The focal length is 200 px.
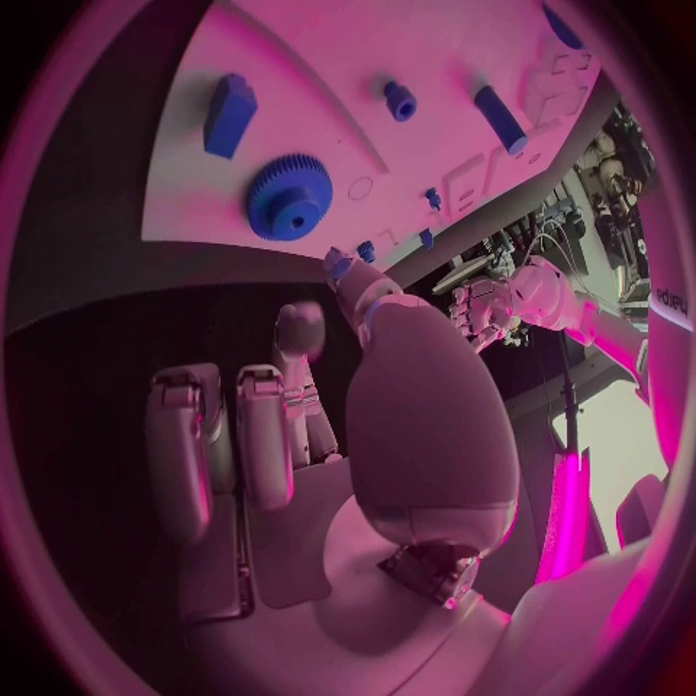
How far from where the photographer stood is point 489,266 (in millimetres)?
1284

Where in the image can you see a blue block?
(228, 113)

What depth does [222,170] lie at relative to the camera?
8.0 cm

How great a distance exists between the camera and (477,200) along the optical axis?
22.9 cm

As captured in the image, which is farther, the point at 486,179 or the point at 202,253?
the point at 486,179

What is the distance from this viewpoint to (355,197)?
15.6 cm

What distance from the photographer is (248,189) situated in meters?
0.10

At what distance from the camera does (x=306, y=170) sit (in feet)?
0.32

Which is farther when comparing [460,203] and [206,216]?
[460,203]

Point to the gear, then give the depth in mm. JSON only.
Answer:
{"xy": [290, 197], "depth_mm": 103}

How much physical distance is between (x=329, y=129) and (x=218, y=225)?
91 mm

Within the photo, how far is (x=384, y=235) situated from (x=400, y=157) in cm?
13.9

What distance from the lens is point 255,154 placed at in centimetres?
8.2

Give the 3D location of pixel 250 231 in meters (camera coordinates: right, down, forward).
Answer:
(-0.074, -0.074, 0.136)

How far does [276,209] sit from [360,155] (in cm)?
6.8

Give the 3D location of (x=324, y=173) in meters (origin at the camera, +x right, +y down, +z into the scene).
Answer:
(-0.012, -0.090, 0.107)

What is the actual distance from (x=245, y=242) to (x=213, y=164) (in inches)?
2.92

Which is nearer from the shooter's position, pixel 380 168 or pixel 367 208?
pixel 380 168

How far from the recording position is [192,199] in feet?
0.27
